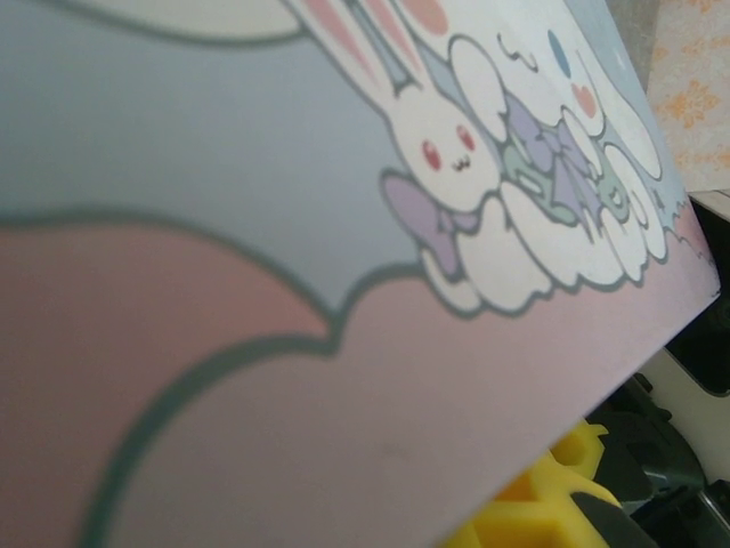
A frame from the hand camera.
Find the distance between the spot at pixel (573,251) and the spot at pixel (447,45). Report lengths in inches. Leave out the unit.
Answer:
1.5
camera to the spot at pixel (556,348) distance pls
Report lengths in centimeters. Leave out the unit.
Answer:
6.6
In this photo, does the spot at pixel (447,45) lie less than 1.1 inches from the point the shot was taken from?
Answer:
No
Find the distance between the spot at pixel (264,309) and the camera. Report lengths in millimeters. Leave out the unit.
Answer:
43
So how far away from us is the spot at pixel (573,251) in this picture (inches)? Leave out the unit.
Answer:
2.9
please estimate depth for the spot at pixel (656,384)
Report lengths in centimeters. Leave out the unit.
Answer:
14.7
